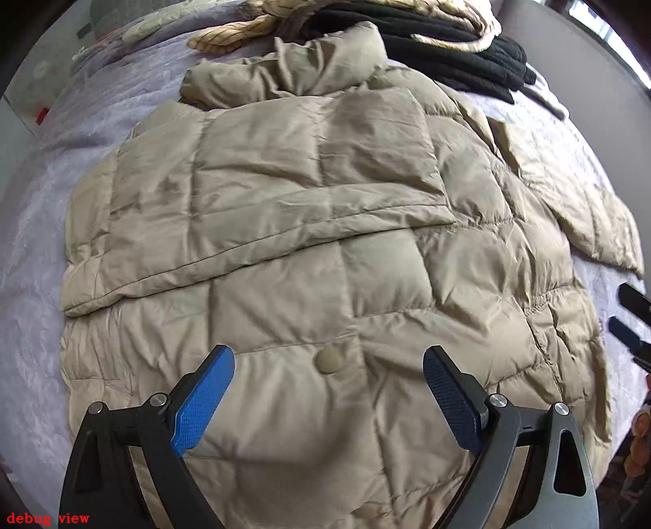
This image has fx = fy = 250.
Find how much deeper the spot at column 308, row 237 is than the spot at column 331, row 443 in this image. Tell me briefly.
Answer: Looks like 0.040 meters.
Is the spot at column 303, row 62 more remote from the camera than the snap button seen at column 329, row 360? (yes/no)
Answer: Yes
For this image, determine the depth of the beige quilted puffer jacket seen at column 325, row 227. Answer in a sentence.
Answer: It's 0.159 meters away.
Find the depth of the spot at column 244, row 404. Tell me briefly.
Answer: About 0.125 meters.
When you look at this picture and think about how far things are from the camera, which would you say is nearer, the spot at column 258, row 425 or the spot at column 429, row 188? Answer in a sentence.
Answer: The spot at column 258, row 425 is closest.
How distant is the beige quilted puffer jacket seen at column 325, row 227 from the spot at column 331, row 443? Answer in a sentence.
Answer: I'd say 0.132 meters.
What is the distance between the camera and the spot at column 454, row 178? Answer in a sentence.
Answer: Its depth is about 0.184 meters.
